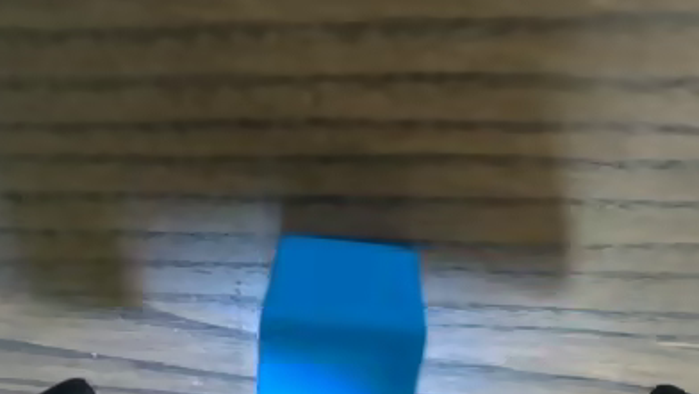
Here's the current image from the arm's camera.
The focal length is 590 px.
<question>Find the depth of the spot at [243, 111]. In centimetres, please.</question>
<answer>10.3 centimetres</answer>
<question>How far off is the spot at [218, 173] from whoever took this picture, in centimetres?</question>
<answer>10.7 centimetres</answer>
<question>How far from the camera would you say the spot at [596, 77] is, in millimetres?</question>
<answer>101 millimetres</answer>
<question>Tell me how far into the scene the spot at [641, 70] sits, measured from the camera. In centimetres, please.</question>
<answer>10.0 centimetres</answer>
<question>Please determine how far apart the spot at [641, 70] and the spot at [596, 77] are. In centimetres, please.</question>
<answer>0.8 centimetres</answer>
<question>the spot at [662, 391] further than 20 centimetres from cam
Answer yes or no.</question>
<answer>no</answer>
